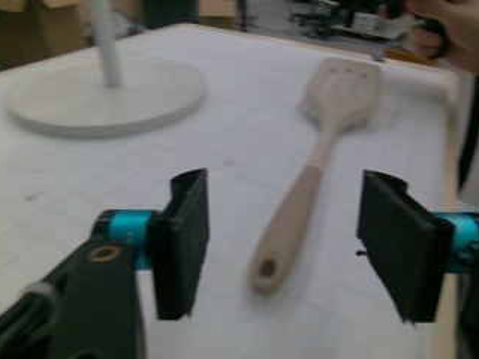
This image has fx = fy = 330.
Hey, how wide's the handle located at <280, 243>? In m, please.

0.021 metres

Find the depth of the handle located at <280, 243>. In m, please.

0.185 metres

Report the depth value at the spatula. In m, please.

0.348 metres

